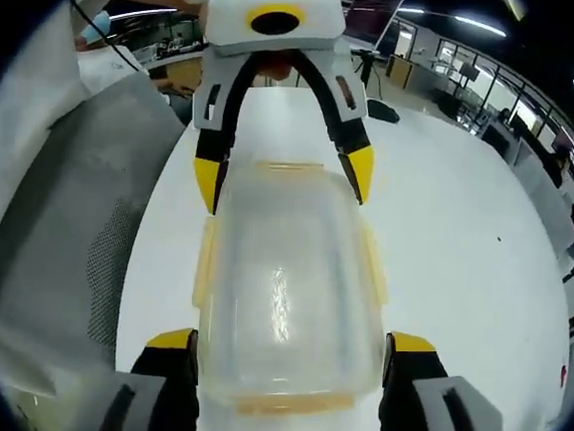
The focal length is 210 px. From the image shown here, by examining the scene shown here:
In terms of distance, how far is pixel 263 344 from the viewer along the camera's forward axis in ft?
0.49

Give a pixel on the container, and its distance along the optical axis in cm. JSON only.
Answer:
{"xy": [287, 286], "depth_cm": 17.4}

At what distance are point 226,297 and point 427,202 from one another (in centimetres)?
31.1

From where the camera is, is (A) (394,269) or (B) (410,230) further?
(B) (410,230)

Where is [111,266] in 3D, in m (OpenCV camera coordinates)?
(-0.218, 0.058, 0.187)

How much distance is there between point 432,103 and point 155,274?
5659mm

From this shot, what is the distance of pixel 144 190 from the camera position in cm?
26.8

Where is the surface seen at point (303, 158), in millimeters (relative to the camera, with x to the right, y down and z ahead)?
(25, -86, 307)

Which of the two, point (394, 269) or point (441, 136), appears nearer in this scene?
point (394, 269)

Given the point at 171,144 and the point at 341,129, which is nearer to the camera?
the point at 341,129

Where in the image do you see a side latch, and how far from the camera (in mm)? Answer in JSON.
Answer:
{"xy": [203, 265], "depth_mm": 196}

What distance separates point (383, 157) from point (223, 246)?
0.985ft

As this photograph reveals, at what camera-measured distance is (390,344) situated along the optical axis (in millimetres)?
83

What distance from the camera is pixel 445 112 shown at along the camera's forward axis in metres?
3.27

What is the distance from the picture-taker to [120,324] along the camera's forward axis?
14.4 cm

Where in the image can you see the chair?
(78, 206)

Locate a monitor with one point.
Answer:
(371, 18)

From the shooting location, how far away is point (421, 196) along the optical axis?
28.4cm

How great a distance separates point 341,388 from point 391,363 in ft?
0.32

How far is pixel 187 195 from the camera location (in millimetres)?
251

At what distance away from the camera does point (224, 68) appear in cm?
12.3
